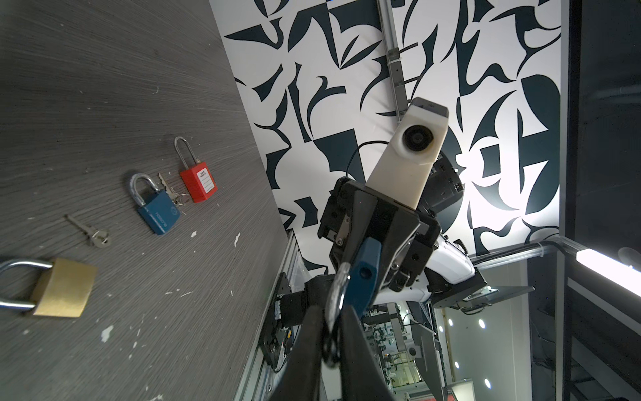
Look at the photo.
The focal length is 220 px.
[request] Along the image's horizontal, which way should someone push the red padlock near (197, 182) to move it toward the loose key near (90, 231), right or left?
[reply] left
[request] If the gripper always grabs whichever remaining object is closest to the camera, would it grab the loose key near (90, 231) later than the red padlock near (197, 182)?
[reply] no
[request] Once the image is turned upside down by a half-turn rotation, is the loose key near (90, 231) on the right or left of the red padlock near (197, 182)?
[reply] right
[request] Cutting a taut straight cable from the camera to each object, which object, the loose key near (90, 231) or the red padlock near (197, 182), gets the longer cable?
[reply] the red padlock
